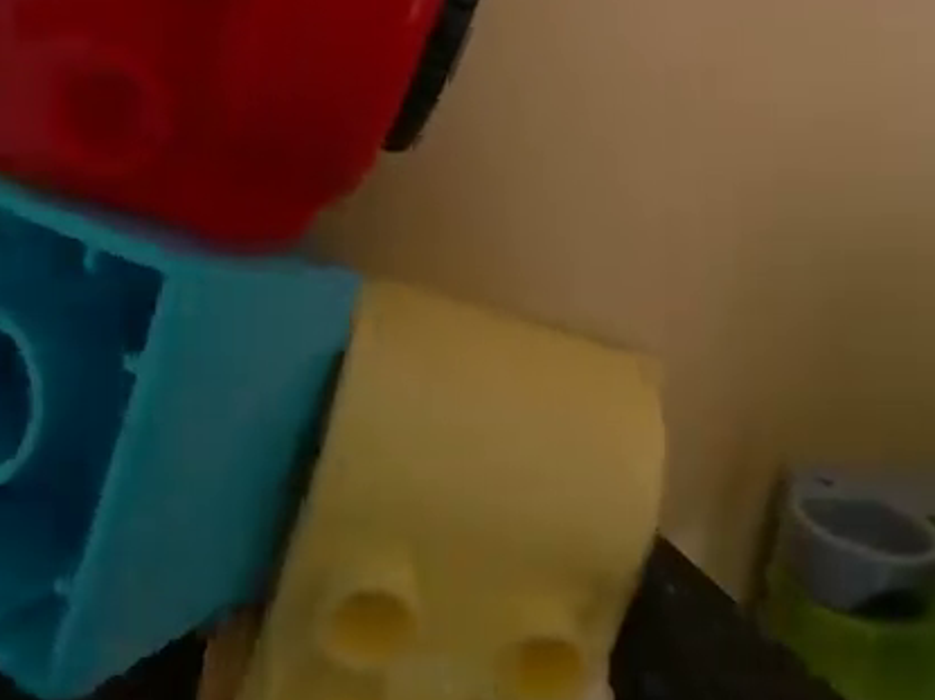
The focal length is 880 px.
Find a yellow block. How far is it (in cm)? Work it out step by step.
Pixel: (490, 422)
Opposite edges: (293, 527), (612, 638)
Span in pixels = √((612 − 293)² + (638 − 527)²) = 338 px
Actual span ≈ 2.9 cm
Depth = focal length × actual span / span in pixels = 880 × 2.9 / 338 = 7.6 cm
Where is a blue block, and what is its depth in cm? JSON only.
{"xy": [230, 404], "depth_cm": 6.0}
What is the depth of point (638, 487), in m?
0.073
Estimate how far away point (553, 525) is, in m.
0.071
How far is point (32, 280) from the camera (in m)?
0.061
